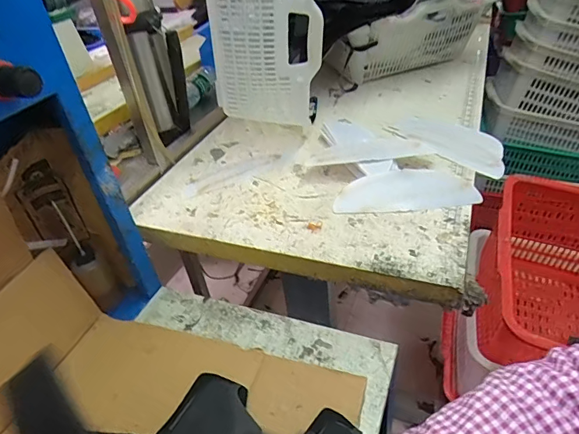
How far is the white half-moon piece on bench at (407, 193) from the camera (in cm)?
67.4
